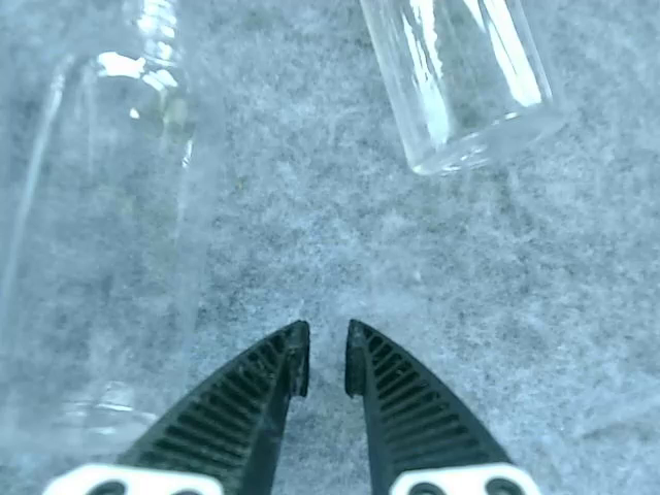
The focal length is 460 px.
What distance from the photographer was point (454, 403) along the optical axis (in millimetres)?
95

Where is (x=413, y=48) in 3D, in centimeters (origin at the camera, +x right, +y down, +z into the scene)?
(2.3, -6.3, 14.9)

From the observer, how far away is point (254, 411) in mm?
94

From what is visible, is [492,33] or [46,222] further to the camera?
[492,33]

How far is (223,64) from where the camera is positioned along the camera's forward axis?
0.464ft

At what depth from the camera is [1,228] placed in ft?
0.43

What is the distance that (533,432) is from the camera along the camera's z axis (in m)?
0.14

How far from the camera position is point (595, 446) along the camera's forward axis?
0.451 feet

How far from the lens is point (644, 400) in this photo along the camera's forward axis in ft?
0.46

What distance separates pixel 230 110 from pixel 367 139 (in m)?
0.04

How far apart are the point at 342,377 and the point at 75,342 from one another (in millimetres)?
75

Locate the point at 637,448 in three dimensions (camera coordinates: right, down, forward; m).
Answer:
(0.088, 0.060, 0.138)

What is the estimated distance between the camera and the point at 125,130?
0.446 ft

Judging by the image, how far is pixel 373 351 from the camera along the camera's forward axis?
11.3 cm

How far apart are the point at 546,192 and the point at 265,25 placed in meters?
0.10

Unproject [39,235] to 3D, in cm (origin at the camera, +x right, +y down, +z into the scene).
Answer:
(-8.5, -0.3, 13.1)

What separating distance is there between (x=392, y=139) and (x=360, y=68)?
0.081 feet

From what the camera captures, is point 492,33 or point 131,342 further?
point 492,33

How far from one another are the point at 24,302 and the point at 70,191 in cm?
3.3

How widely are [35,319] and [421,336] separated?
108mm
